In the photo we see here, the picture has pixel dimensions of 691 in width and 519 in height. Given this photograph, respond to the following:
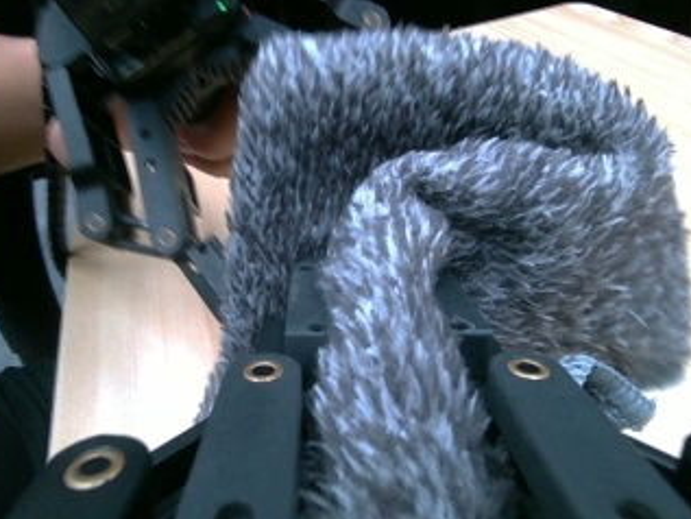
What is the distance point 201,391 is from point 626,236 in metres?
0.199

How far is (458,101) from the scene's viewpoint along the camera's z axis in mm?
88

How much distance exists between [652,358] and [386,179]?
82 millimetres

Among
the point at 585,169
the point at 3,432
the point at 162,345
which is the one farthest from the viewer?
the point at 3,432

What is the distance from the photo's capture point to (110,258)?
1.022 ft

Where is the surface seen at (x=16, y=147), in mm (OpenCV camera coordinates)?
(-193, -66, 269)

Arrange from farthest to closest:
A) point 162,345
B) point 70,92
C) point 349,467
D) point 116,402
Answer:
point 162,345, point 116,402, point 70,92, point 349,467

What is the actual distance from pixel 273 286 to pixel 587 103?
7.0 cm

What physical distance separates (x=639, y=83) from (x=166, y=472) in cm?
49.0

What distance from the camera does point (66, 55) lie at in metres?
0.137

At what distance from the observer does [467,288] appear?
0.343 feet

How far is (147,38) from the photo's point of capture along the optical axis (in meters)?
0.135

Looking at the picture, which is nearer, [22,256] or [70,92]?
[70,92]

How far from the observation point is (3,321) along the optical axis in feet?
1.473

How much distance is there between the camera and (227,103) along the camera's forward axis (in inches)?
7.13

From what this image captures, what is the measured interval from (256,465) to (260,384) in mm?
16

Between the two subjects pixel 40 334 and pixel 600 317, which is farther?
pixel 40 334

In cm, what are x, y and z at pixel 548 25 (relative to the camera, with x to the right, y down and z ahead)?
(22.7, -26.3, 53.8)

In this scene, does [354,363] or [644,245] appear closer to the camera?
[354,363]

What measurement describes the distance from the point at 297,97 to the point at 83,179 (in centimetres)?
8.7

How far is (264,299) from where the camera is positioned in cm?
9.4

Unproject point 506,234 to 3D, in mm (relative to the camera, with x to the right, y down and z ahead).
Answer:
(33, -5, 98)

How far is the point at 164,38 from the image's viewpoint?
0.445ft
